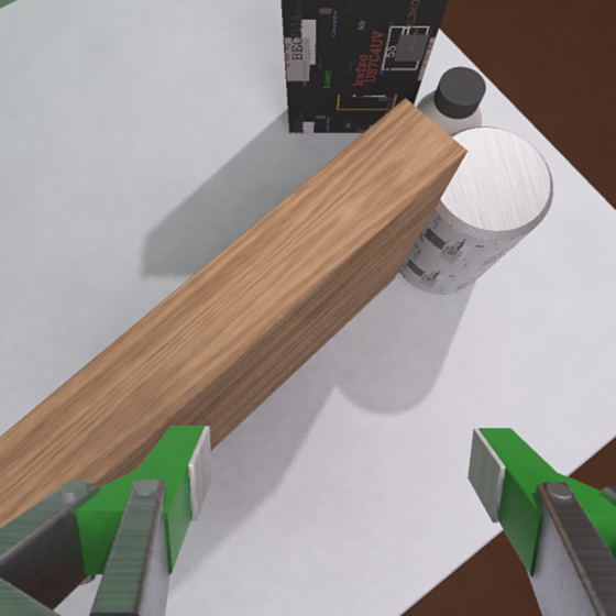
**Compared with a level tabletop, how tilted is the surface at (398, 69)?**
90 deg

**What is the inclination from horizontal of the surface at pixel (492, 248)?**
90 deg

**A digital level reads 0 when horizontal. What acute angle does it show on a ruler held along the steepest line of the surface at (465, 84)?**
0 deg

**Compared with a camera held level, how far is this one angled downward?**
75 deg

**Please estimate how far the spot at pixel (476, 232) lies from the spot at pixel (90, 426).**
20.9 cm

